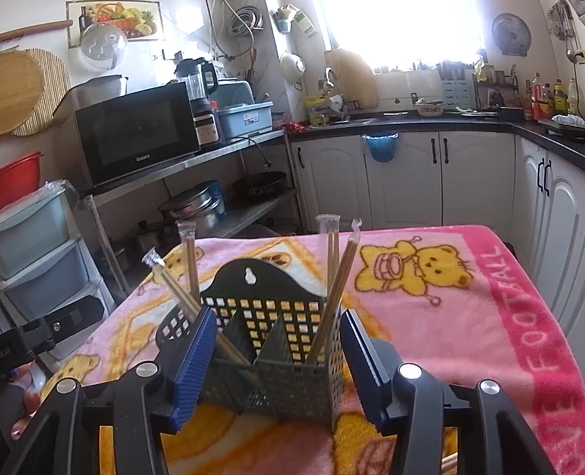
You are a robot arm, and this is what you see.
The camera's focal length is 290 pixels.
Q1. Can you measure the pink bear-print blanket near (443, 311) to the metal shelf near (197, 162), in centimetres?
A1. 96.7 cm.

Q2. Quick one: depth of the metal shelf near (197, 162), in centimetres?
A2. 102.5 cm.

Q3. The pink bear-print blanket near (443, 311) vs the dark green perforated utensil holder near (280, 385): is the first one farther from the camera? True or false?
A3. True.

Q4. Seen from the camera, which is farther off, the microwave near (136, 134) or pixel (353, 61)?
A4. Pixel (353, 61).

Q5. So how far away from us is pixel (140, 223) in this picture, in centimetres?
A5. 111.8 cm.

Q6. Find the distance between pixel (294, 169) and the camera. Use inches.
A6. 64.9 in.

